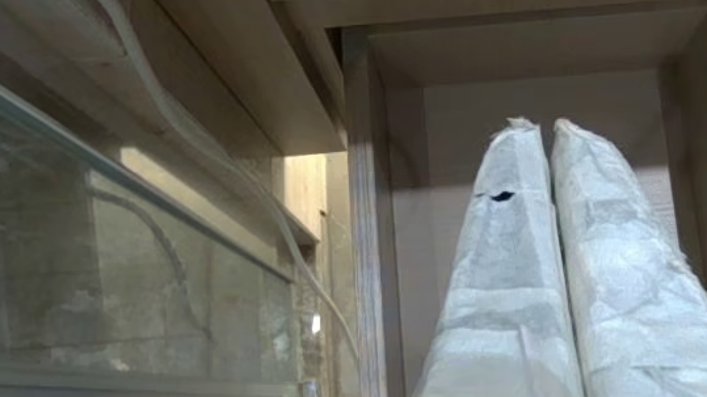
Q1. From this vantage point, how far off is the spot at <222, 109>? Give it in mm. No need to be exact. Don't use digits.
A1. six hundred twelve millimetres

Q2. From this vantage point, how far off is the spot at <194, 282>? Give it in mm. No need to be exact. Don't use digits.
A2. six hundred twenty-seven millimetres

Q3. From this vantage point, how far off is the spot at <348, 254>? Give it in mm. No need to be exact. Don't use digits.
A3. nine hundred forty-five millimetres

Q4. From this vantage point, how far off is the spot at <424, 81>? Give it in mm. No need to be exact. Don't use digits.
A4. seven hundred ten millimetres

